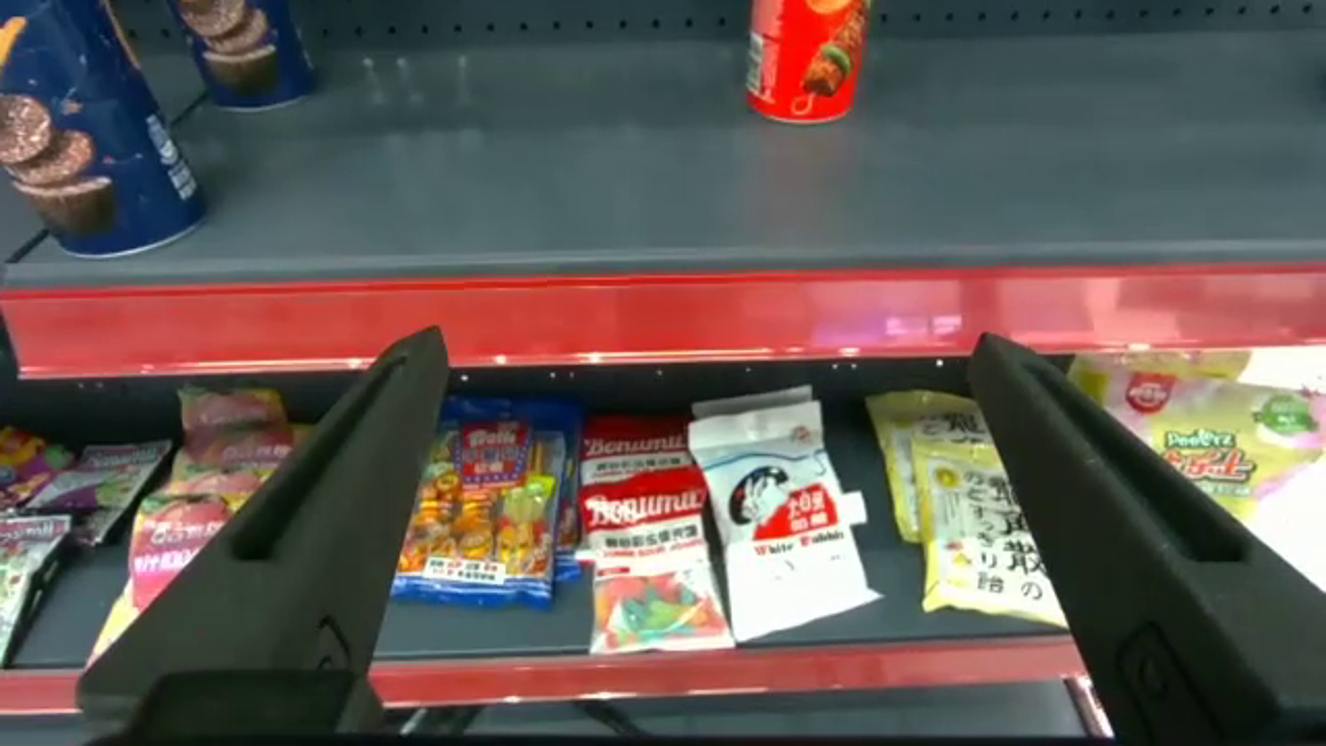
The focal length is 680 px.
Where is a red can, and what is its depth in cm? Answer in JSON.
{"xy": [809, 32], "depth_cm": 37.6}
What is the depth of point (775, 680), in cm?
62.8
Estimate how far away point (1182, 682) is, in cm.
7.5
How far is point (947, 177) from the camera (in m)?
0.360
